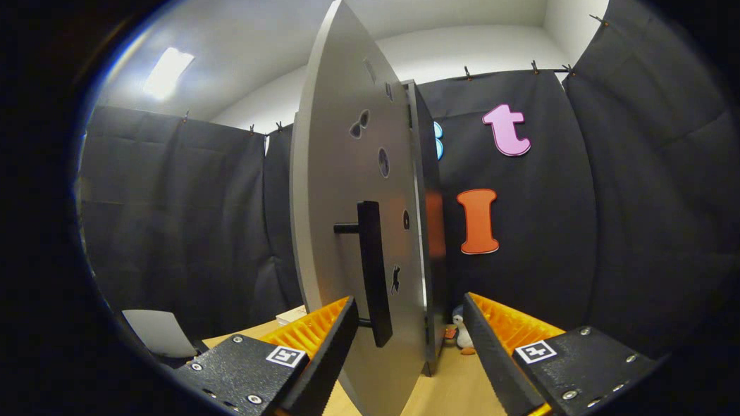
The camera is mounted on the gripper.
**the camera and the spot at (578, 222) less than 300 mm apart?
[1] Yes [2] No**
[2] No

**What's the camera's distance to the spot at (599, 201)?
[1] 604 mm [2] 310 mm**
[1] 604 mm

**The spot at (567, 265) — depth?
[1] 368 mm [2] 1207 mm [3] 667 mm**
[3] 667 mm

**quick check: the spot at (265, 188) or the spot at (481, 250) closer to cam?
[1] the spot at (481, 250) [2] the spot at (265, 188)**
[1] the spot at (481, 250)

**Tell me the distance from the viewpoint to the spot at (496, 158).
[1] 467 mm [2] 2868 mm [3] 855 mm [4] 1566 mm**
[3] 855 mm

